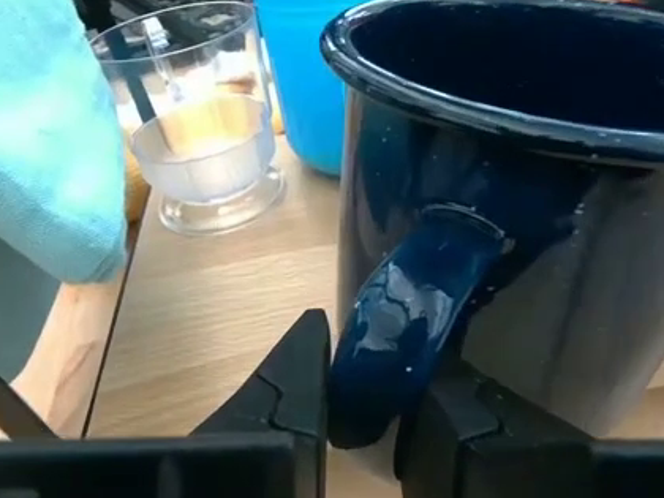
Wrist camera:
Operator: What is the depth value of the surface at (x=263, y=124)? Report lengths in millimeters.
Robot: 239 millimeters.
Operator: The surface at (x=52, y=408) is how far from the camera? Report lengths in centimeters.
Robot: 22.1 centimeters.
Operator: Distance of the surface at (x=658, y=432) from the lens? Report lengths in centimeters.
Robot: 18.5 centimeters.
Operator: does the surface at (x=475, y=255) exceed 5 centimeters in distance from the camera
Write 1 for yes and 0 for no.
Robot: 1
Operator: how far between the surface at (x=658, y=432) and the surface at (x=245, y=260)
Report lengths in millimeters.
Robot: 171 millimeters.
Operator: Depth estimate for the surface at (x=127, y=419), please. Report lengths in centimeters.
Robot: 16.9 centimeters.
